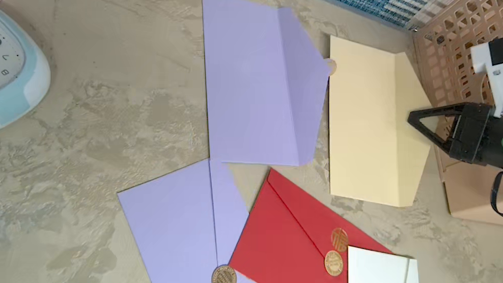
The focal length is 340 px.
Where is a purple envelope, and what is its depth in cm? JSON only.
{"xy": [266, 69], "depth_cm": 43.3}
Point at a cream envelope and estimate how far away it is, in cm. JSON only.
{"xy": [378, 150], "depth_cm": 47.8}
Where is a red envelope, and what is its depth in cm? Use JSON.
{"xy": [283, 247], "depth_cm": 35.8}
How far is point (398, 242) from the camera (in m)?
0.437
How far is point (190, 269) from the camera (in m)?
0.309
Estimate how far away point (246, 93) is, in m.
0.406
